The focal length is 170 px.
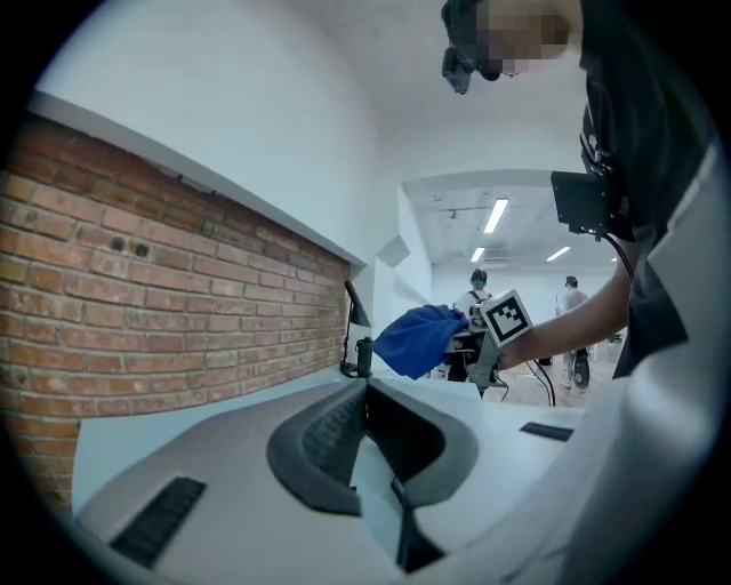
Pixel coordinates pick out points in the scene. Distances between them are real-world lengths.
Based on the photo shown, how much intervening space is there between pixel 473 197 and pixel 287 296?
3.660 metres

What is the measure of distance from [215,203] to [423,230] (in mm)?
4444

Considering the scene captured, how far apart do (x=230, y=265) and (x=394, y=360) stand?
0.589 metres

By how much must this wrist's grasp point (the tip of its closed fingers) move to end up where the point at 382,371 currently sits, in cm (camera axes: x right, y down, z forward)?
(9.2, 43.4, 87.4)

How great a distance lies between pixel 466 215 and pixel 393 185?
10.124 feet

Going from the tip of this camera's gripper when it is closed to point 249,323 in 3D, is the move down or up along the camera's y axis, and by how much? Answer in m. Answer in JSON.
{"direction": "down", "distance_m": 0.066}

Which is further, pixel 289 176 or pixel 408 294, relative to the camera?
pixel 408 294

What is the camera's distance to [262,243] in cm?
60.5

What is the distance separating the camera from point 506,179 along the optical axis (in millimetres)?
1062

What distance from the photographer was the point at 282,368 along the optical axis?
2.243 ft

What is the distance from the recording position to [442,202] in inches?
120.11

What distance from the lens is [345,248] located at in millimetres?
915

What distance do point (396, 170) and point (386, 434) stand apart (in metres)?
1.708

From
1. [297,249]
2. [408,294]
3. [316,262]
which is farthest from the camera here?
[408,294]

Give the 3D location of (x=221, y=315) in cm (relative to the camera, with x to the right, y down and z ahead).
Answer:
(-47.4, 8.1, 46.6)

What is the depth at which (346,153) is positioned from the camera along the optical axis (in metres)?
0.903

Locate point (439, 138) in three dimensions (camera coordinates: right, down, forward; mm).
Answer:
(676, -1405, 1205)

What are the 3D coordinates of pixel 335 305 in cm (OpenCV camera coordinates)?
(-18.9, 8.9, 105.8)

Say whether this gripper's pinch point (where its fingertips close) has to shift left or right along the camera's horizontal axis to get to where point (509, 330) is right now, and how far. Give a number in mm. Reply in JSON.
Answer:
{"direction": "right", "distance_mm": 201}

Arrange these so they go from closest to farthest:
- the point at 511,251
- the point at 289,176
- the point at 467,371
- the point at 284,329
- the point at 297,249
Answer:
the point at 467,371, the point at 289,176, the point at 284,329, the point at 297,249, the point at 511,251

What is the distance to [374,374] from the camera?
92.8 cm

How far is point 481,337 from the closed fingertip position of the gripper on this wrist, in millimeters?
215

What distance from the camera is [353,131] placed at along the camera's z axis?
3.223 feet

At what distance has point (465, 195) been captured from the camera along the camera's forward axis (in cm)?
276.3

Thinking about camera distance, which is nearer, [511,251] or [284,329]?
[284,329]

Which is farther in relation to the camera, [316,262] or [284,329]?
[316,262]

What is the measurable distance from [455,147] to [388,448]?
1880 millimetres
